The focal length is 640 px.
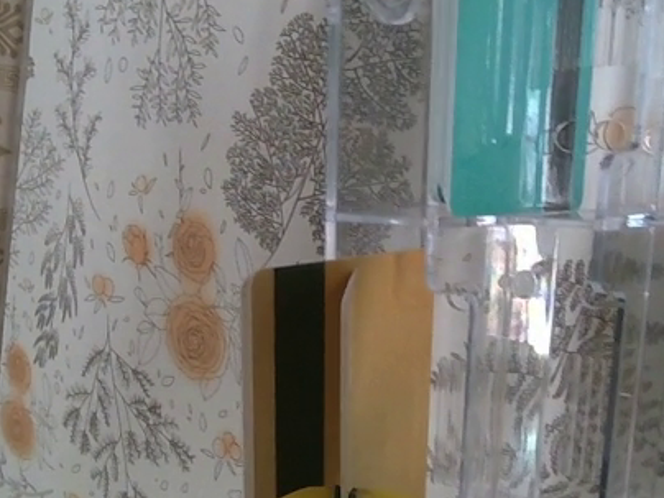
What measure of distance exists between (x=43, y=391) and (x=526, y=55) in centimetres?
34.4

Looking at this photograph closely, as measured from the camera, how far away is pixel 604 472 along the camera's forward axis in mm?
196

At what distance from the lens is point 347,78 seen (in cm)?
23.7

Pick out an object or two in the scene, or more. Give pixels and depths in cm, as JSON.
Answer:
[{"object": "teal card", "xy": [515, 50], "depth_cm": 12.8}, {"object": "tan card", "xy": [367, 370], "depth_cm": 12.0}]

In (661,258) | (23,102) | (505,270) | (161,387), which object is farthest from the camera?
(23,102)

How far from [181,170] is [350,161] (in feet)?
0.294

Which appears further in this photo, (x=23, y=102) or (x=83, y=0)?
(x=23, y=102)

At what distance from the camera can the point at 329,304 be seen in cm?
11.5

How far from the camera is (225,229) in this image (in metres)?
0.277

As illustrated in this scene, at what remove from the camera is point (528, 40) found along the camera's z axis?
5.09 inches

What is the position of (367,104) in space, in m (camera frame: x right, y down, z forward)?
(0.013, -0.052, 0.233)

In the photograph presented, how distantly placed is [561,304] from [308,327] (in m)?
0.113

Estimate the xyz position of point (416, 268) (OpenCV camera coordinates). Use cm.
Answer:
(1.8, 0.4, 13.7)

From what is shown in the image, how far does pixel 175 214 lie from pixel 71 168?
8.0 centimetres

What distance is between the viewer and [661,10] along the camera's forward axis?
178 mm

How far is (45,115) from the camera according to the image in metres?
0.344

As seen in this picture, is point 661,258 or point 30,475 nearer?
point 661,258

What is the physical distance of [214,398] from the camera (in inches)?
11.48
